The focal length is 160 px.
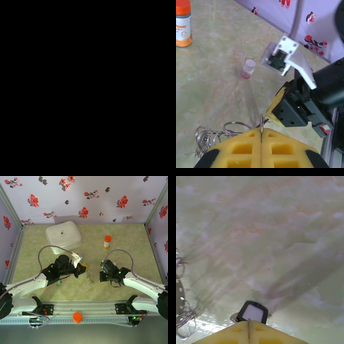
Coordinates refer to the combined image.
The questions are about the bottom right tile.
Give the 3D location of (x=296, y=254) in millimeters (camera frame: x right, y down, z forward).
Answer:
(33, -5, 154)

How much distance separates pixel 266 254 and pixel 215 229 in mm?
59

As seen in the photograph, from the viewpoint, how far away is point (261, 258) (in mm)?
158

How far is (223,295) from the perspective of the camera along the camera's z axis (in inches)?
6.33

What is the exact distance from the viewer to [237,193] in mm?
164

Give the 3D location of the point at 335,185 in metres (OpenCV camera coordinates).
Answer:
(0.067, -0.066, 0.152)

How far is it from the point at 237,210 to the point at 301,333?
134mm

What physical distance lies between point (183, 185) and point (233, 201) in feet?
0.205

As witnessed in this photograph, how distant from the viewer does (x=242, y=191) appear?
0.163m

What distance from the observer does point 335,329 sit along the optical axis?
146mm

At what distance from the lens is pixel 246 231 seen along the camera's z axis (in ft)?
0.527

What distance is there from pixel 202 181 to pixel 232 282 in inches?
4.38

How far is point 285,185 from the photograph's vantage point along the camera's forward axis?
158 mm

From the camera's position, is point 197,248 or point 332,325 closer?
point 332,325

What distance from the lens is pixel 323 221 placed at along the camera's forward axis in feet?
0.498
